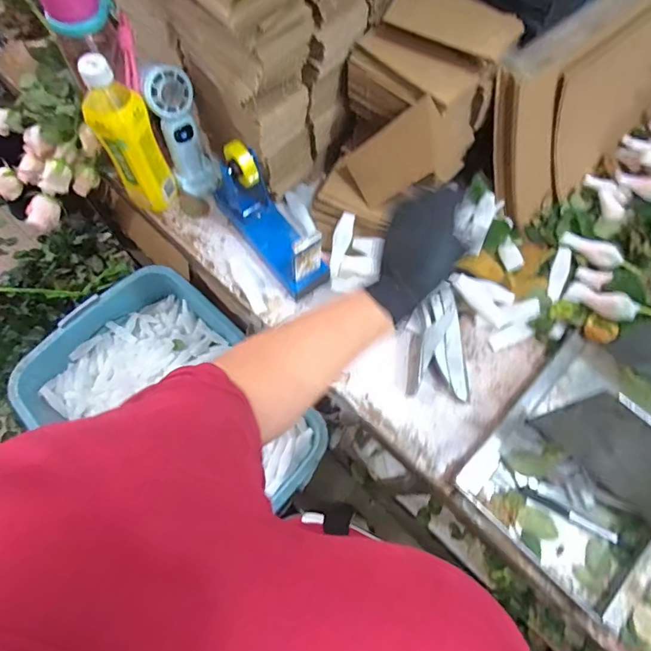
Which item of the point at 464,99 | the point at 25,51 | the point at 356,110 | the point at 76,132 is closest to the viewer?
the point at 464,99

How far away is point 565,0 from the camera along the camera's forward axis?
0.521 meters

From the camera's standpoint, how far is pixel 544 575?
0.514m

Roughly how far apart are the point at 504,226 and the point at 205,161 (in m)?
0.460

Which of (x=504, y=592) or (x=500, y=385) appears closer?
(x=500, y=385)

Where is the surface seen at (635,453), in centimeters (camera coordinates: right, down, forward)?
(36.8, 15.2, 52.5)

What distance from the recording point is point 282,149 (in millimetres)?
596

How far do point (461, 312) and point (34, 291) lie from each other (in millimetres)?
1661

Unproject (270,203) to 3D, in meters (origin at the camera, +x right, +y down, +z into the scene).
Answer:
(-0.081, -0.180, 0.654)

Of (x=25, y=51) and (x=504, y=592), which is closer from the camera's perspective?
(x=25, y=51)

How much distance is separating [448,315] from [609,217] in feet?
1.038

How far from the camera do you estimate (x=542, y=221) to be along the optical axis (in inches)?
26.48

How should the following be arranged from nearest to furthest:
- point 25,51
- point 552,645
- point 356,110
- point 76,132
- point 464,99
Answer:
point 464,99 < point 356,110 < point 76,132 < point 25,51 < point 552,645

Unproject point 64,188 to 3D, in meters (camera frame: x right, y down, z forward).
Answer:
(-0.418, -0.220, 0.707)

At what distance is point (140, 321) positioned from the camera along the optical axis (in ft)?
4.075

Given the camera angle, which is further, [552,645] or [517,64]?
[552,645]

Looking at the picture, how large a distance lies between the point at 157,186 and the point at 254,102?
0.726 ft

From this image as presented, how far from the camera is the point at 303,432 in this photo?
3.449 feet

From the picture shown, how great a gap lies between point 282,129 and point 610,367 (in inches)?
20.86

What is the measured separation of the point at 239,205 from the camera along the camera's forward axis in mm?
629

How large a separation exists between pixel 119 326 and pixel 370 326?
1034 mm

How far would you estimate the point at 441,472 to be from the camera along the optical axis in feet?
1.797

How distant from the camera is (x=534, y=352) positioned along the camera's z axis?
2.015ft
